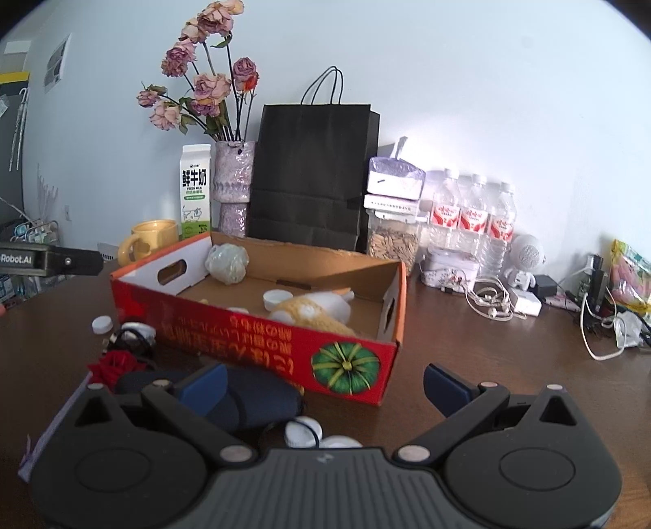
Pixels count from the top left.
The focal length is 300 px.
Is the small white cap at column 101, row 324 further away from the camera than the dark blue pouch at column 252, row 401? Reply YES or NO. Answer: YES.
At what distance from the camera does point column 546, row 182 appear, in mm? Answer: 507 mm, roughly.
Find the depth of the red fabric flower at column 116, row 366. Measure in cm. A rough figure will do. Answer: The camera is 21 cm from the red fabric flower at column 116, row 366.
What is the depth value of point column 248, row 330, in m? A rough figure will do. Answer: Its depth is about 0.26 m.
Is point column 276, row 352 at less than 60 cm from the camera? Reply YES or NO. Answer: YES.
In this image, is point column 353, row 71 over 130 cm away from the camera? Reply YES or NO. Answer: NO.
